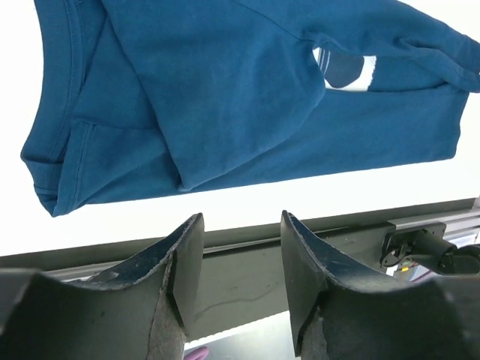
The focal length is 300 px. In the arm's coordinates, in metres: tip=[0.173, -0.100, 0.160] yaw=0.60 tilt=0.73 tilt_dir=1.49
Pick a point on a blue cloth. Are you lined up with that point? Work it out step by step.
Blue cloth: at (172, 97)
Spot straight below the gripper: (164, 156)
Gap right in the picture ≈ 0.013 m
Gap up in the picture ≈ 0.052 m
Picture right, in the arm's axes = (cos(yaw), sin(yaw)) = (cos(0.60), sin(0.60)) = (0.825, 0.565)
Picture up, in the arm's axes = (-sin(yaw), cos(yaw)) = (-0.565, 0.825)
Move = gap right × picture right + gap up × picture up = 0.013 × (0.825, 0.565) + 0.052 × (-0.565, 0.825) = (-0.019, 0.050) m
Goal = tip + move = (0.173, -0.100) + (-0.019, 0.050) = (0.154, -0.050) m
Length of the move = √((-0.019)² + 0.050²) = 0.053 m
Lined up (within 0.02 m)? 0.053 ≥ 0.02, so no
